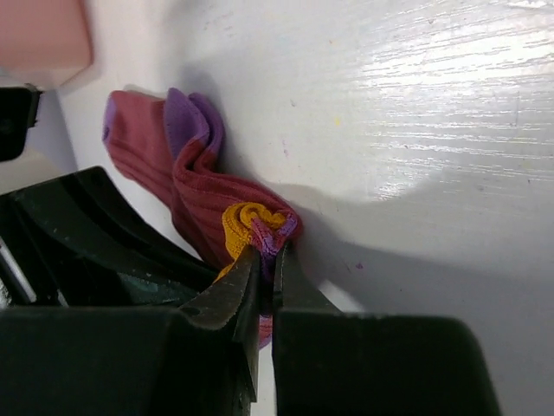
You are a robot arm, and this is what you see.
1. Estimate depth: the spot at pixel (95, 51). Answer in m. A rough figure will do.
About 0.33 m.
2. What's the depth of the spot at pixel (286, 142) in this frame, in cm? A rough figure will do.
About 14 cm.
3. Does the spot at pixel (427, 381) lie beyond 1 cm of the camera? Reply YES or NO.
YES.
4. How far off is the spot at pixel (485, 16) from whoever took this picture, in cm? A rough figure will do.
About 8 cm.
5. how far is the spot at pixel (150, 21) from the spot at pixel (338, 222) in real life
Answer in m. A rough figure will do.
About 0.18 m.
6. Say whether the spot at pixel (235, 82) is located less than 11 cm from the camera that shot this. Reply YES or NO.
NO.
